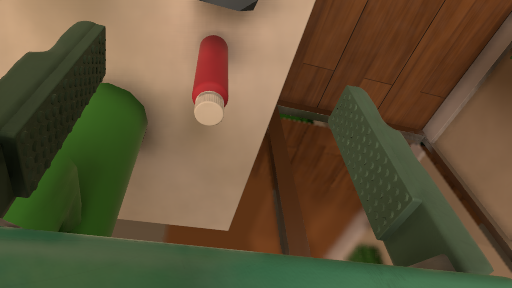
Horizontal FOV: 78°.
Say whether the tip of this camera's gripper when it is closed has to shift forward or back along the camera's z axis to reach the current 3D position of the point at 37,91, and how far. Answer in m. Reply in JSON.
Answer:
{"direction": "back", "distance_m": 0.059}

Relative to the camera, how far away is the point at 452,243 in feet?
0.276

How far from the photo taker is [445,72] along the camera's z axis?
1.358 m

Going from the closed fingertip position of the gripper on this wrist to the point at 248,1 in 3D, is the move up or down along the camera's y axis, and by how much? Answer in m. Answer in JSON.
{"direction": "up", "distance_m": 0.111}

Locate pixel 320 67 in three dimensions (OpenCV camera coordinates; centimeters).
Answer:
(26.3, -31.2, 130.1)

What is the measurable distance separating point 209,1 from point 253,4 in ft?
0.143

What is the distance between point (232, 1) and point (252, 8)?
0.025m

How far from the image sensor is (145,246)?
1.84 inches

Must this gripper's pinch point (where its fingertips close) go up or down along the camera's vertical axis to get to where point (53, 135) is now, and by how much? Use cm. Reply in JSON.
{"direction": "down", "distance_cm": 2.6}

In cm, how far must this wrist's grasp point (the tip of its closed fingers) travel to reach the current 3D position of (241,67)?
27.1

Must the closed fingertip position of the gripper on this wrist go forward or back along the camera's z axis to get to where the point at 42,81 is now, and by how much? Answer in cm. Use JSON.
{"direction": "back", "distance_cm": 5.6}

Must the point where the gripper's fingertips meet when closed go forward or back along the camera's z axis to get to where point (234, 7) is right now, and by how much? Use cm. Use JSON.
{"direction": "forward", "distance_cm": 17.2}

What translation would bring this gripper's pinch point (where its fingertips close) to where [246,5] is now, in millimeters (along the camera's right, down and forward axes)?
(2, -108, 171)

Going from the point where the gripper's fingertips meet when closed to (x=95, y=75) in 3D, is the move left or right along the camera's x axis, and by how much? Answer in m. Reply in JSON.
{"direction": "left", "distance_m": 0.051}

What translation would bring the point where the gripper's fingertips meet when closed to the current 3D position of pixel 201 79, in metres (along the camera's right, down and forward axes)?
(-0.039, -0.031, 0.150)

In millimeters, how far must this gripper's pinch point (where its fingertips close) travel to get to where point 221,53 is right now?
212

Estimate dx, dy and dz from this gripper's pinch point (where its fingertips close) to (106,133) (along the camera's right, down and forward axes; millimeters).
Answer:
(-150, 17, 201)

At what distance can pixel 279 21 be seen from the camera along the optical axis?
371 mm

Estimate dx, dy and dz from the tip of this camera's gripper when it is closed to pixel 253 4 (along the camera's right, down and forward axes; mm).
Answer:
(9, -110, 175)
